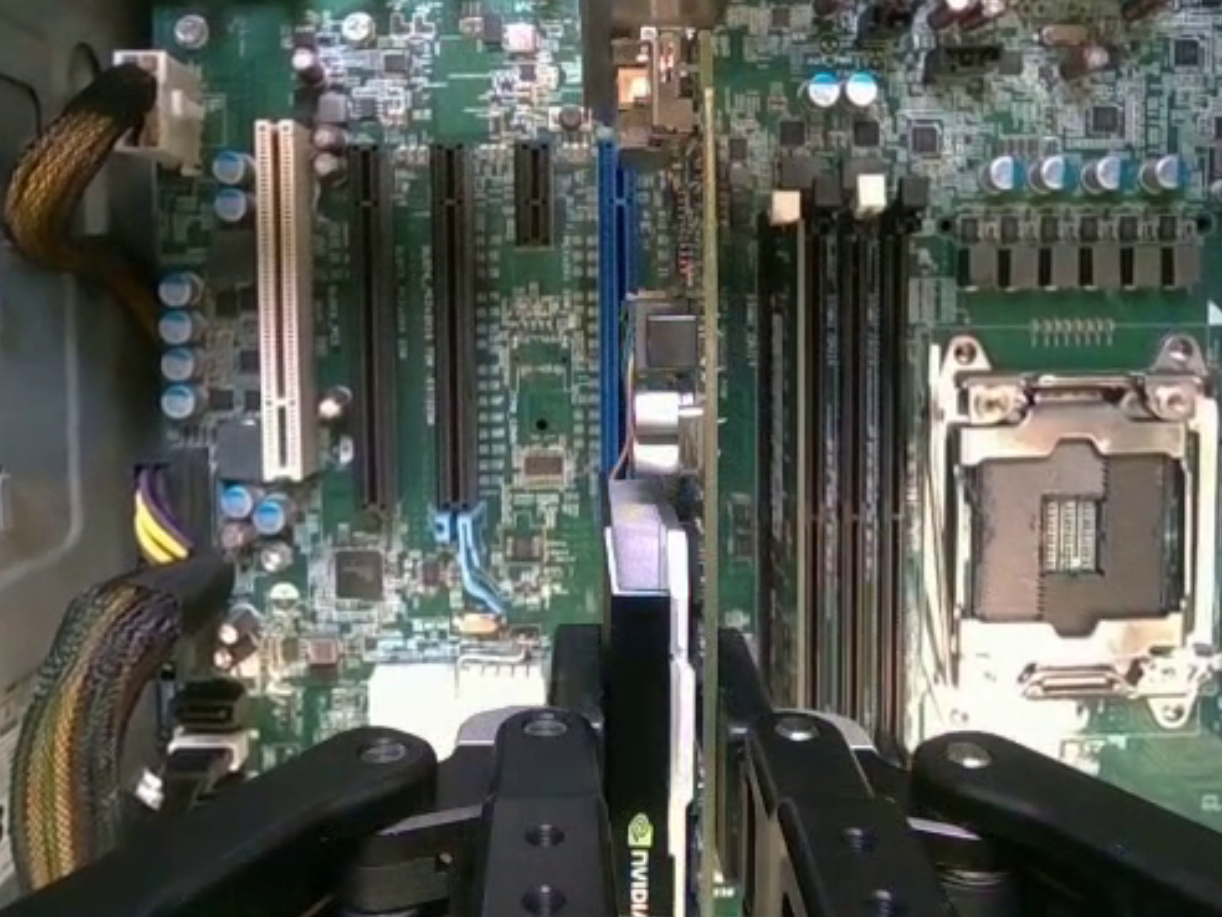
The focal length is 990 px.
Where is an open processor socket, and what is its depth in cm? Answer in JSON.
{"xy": [1076, 523], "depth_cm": 24.9}
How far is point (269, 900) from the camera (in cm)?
9.0
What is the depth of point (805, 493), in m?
0.247
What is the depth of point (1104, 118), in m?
0.243
